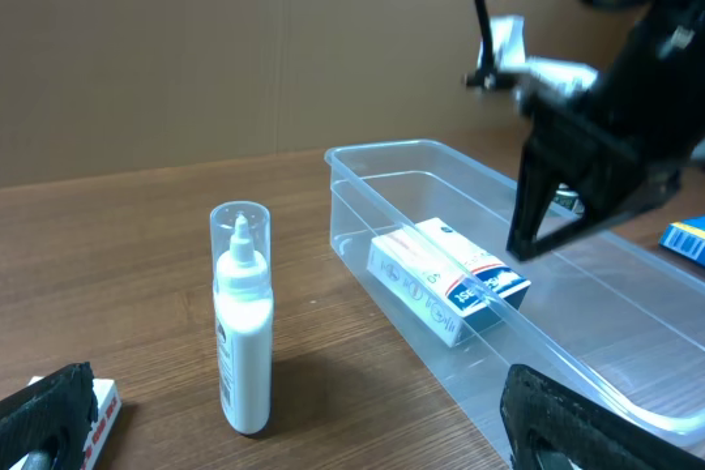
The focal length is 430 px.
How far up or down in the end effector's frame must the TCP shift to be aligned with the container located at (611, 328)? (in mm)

Down by 129 millimeters

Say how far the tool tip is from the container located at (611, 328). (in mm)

325 millimeters

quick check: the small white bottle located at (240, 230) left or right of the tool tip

Left

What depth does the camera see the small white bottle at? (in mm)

201 millimeters

